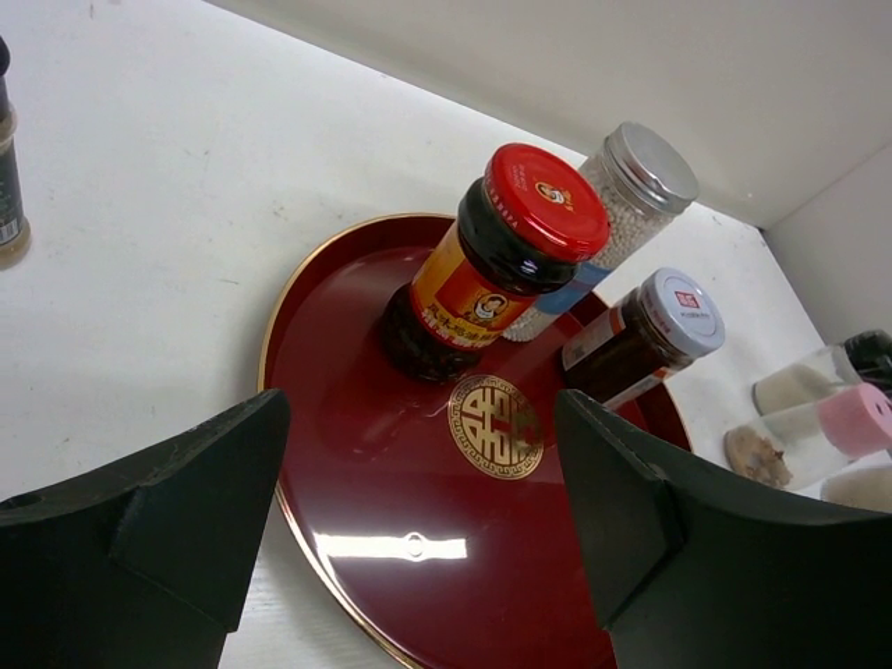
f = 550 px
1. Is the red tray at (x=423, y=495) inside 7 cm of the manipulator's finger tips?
No
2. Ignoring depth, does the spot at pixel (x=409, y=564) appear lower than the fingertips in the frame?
Yes
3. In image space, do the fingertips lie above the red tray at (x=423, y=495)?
Yes
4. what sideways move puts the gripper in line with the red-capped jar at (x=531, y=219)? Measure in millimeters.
Right 45 mm
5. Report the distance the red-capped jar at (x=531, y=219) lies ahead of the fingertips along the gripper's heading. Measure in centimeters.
10.1 cm
